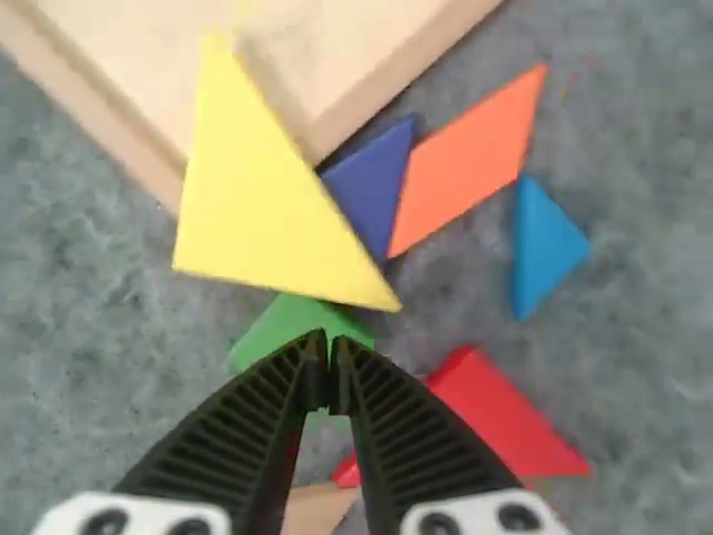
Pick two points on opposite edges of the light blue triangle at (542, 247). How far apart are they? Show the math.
True span ≈ 2.5 cm
Edges: (514, 246), (589, 250)
Span in pixels = √((589 − 514)² + (250 − 246)²) = 75 px
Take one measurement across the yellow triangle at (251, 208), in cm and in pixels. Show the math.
True span ≈ 4.6 cm
Edges: (173, 260), (312, 168)
Span in pixels = √((312 − 173)² + (260 − 168)²) = 167 px
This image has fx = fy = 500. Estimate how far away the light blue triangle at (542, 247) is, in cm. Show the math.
Distance = focal length × true span / span in pixels = 500 × 2.5 / 75 = 16.7 cm
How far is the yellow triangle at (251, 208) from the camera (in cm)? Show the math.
Distance = focal length × true span / span in pixels = 500 × 4.6 / 167 = 13.8 cm
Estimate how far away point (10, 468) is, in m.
0.171
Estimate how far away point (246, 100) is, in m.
0.134
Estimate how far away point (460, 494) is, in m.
0.079
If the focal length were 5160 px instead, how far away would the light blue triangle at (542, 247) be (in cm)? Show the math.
Distance = focal length × true span / span in pixels = 5160 × 2.5 / 75 = 172.0 cm
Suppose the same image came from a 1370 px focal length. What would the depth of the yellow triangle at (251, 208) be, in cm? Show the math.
Distance = focal length × true span / span in pixels = 1370 × 4.6 / 167 = 37.7 cm
